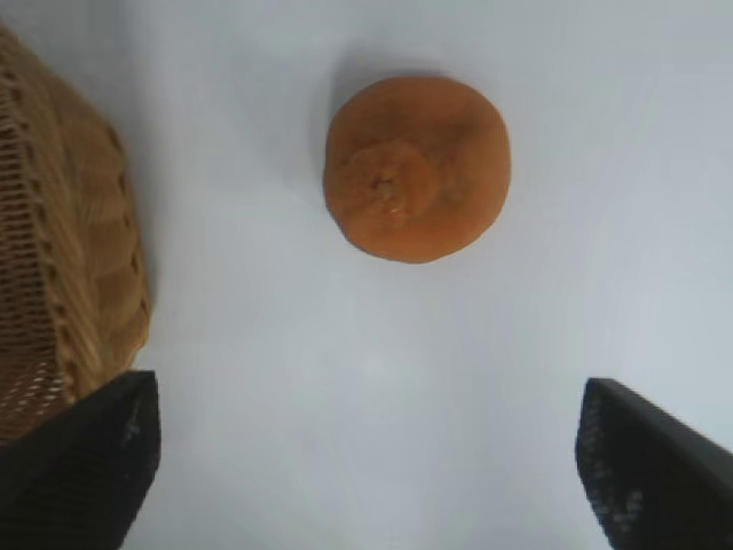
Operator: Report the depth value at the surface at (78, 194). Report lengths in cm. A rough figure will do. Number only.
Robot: 23
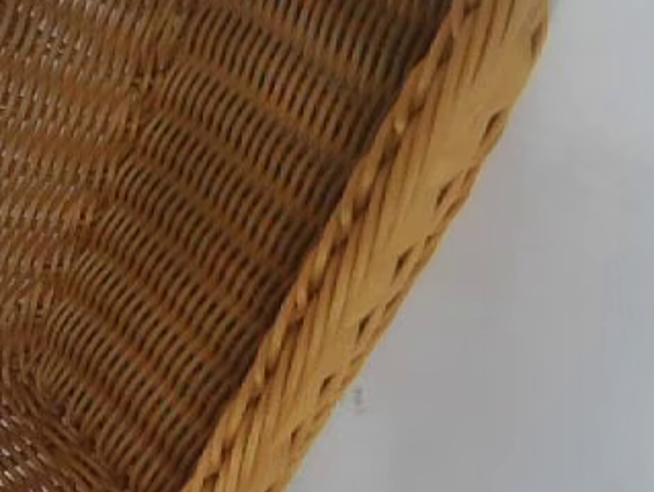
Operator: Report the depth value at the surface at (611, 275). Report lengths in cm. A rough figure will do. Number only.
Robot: 29
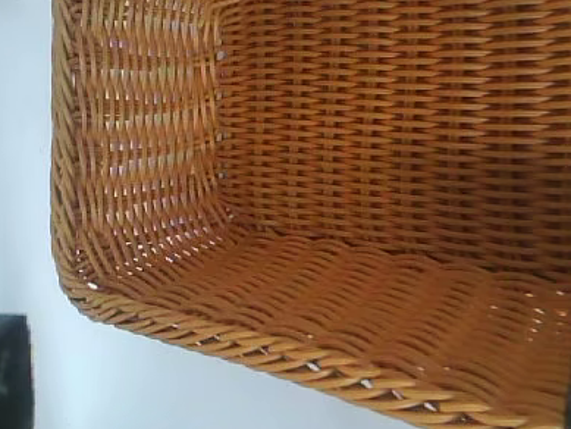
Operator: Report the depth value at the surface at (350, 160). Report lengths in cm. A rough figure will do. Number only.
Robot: 35
